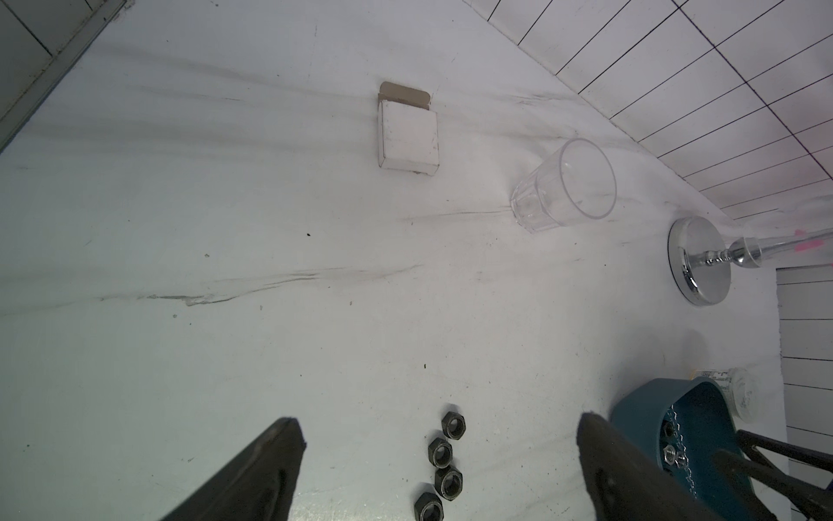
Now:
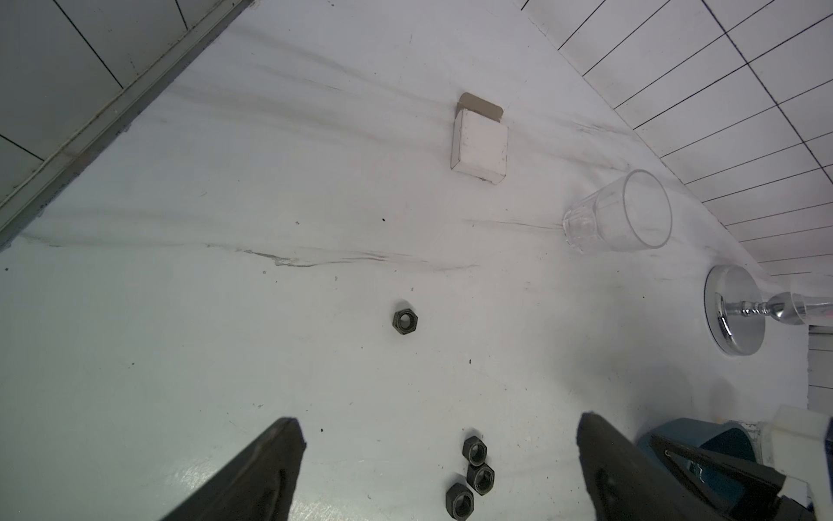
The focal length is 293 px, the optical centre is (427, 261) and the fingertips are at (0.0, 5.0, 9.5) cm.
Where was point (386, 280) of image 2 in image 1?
[320, 299]
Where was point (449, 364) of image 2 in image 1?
[402, 373]
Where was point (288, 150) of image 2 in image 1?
[185, 176]
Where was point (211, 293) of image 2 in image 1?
[112, 351]
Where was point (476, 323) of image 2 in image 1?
[427, 325]
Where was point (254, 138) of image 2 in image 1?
[143, 170]
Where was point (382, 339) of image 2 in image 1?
[323, 362]
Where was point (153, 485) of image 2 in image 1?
out of view
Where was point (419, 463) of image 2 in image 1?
[380, 481]
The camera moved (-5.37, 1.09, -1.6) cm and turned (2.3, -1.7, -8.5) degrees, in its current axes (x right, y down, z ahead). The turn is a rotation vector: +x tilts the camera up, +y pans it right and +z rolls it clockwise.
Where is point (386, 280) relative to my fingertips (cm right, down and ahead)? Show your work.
In image 1: (320, 299)
Lens distortion: small
Without the rotation = (320, 299) rotated by (-2.3, 1.7, 8.5) degrees = (324, 295)
Parallax in x = 324 - 386 = -62 px
Pixels from centre = 324 - 427 = -103 px
Depth = (focal length · move right - pixels from centre · move ahead) / parallax = (293 · (-5.37) - (-103) · (-1.6)) / (-62) = (-1573.41 - 164.8) / (-62) = -1738.21 / (-62) = 28.0 cm
Right of the camera = (x - centre x) · depth / focal length = (386 - 427) · 28.0 / 293 = -3.9 cm
Down from the camera = (y - centre y) · depth / focal length = (280 - 261) · 28.0 / 293 = 1.8 cm
Offset = (right, down, depth) - fingertips = (-3.9, 1.8, 28.0) - (0.0, 5.0, 9.5) = (-3.9, -3.2, 18.5) cm
Between the fingers? no
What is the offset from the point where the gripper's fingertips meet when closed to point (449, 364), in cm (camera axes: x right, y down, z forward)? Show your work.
In image 1: (402, 373)
Lens distortion: small
Without the rotation = (402, 373) rotated by (-2.3, 1.7, 8.5) degrees = (393, 382)
Parallax in x = 393 - 449 = -56 px
Pixels from centre = 393 - 427 = -34 px
Depth = (focal length · move right - pixels from centre · move ahead) / parallax = (293 · (-5.37) - (-34) · (-1.6)) / (-56) = (-1573.41 - 54.4) / (-56) = -1627.81 / (-56) = 29.1 cm
Right of the camera ≈ 2.2 cm
Down from the camera ≈ 9.6 cm
Offset = (right, down, depth) - fingertips = (2.2, 9.6, 29.1) - (0.0, 5.0, 9.5) = (2.2, 4.6, 19.6) cm
Between the fingers? no
